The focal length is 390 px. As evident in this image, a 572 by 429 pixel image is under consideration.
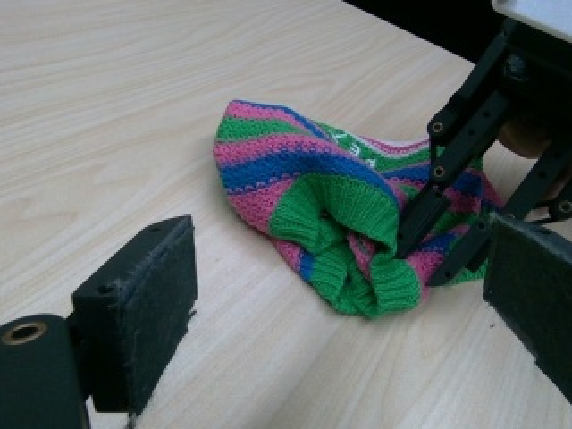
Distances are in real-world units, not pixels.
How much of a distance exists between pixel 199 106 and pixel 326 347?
0.188 metres

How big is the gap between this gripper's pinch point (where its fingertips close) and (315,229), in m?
0.075

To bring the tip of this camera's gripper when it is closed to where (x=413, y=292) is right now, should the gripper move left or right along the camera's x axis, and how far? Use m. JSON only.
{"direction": "right", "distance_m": 0.044}

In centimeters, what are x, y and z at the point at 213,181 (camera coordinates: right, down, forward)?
(-4.1, -1.9, 22.6)

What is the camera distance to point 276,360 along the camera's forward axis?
0.525ft

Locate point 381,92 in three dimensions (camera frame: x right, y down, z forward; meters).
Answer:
(0.087, -0.111, 0.348)

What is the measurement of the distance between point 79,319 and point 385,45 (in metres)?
0.442

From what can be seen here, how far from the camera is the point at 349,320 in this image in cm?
17.9

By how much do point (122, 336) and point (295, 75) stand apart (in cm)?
30.6

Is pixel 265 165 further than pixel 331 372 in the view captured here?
Yes

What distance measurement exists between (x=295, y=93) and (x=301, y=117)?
93mm

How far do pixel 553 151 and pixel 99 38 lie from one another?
323 millimetres

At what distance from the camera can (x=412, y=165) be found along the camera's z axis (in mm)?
245

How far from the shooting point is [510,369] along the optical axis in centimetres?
17.6

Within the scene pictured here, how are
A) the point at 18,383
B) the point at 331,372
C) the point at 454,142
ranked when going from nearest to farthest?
the point at 18,383
the point at 331,372
the point at 454,142

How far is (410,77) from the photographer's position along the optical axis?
384mm

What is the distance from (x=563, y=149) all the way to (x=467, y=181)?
0.058 metres

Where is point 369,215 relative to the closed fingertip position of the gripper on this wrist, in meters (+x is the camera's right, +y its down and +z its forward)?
(0.023, -0.007, 0.065)

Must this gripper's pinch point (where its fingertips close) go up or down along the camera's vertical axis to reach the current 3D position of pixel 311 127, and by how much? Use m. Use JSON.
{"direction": "up", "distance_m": 0.058}

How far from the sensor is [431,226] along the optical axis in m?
0.189

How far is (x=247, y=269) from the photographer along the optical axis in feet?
0.620

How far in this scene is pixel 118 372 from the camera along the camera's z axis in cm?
6.9

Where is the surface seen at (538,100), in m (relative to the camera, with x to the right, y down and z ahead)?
(0.111, -0.050, 0.163)

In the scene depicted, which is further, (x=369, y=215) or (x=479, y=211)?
(x=479, y=211)

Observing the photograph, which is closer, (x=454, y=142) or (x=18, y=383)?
(x=18, y=383)

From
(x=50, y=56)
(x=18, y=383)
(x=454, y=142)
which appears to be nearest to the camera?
(x=18, y=383)

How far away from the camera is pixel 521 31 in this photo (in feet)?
0.518
